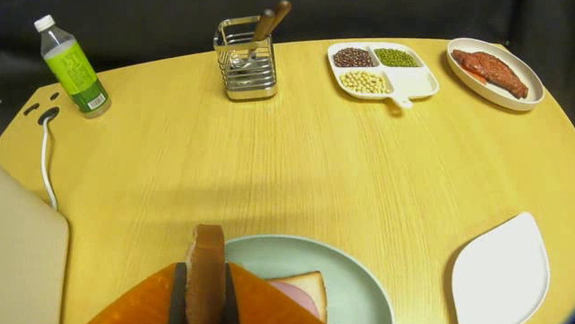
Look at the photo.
[request] Point (426, 302) or point (2, 181): which one is nearer the camera? Answer in a sentence.
[reply] In this photo, of point (426, 302) and point (2, 181), the one closer to the camera is point (2, 181).
[request] What's the z-distance of point (190, 168) from the camera? Tell me briefly.
[reply] Point (190, 168) lies at roughly 34.4 centimeters from the camera.
[request] What's the distance to point (362, 24) from the camera position? Answer in a sentence.
[reply] In this image, the depth of point (362, 24) is roughly 57.8 centimeters.
